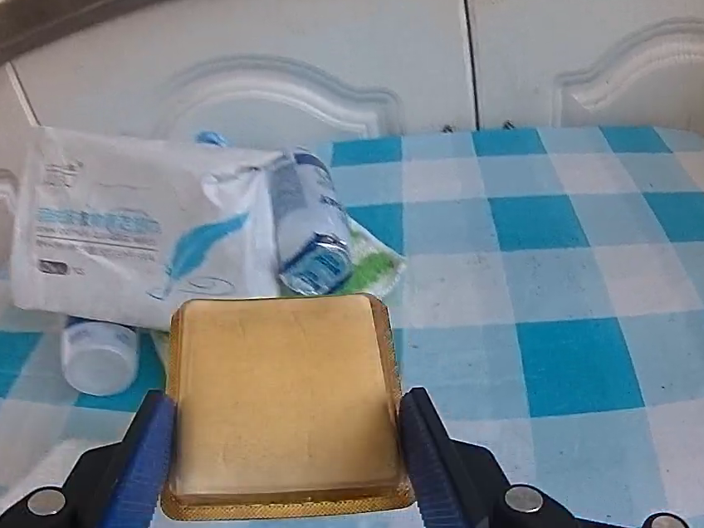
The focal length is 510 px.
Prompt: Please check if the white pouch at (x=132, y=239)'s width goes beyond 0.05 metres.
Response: yes

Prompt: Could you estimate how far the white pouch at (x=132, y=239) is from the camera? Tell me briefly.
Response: Depth: 0.231 metres.

